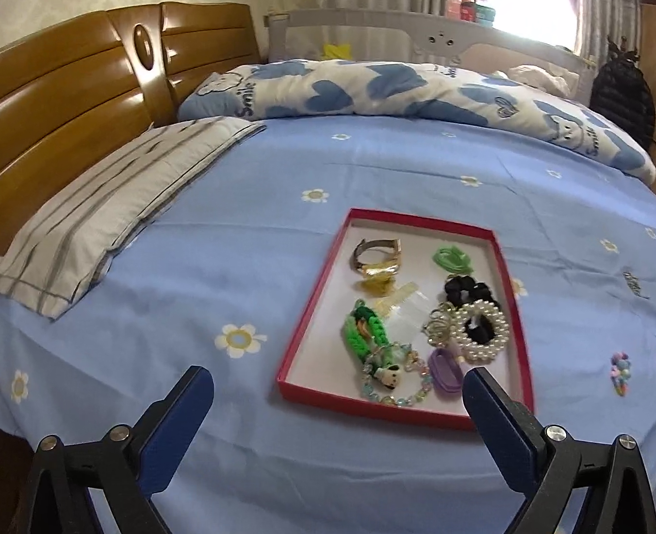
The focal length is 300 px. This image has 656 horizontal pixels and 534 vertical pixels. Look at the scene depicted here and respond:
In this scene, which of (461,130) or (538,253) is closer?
(538,253)

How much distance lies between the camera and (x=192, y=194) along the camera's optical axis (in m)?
0.538

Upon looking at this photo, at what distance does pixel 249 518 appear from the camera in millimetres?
153

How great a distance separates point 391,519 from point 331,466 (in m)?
0.062

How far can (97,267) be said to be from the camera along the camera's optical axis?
350 millimetres

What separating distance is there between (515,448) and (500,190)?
592mm

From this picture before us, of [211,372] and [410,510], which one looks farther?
[211,372]

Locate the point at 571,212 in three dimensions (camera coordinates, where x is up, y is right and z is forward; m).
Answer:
(0.127, 0.518, 0.477)

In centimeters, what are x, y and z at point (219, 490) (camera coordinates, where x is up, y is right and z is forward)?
(-16.6, -8.4, 16.9)

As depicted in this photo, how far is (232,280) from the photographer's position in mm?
352

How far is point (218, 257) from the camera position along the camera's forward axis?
0.386m

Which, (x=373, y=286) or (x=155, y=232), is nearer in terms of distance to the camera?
(x=373, y=286)

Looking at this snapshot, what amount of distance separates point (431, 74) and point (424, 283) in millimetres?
915

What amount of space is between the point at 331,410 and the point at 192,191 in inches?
19.76

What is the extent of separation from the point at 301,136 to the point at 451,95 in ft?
1.704

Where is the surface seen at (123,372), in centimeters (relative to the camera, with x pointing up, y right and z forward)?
(-10.4, -21.0, 23.9)

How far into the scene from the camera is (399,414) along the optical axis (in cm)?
19.9

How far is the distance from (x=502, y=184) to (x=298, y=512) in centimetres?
65.1

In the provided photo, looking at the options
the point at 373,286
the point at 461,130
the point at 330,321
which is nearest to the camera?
the point at 330,321

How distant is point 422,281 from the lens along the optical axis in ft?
1.129

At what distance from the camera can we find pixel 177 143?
0.617 meters

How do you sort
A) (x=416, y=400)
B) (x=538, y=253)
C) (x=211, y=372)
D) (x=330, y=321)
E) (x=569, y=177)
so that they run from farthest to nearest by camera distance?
(x=569, y=177)
(x=538, y=253)
(x=330, y=321)
(x=211, y=372)
(x=416, y=400)

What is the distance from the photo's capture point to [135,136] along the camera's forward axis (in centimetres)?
78.1
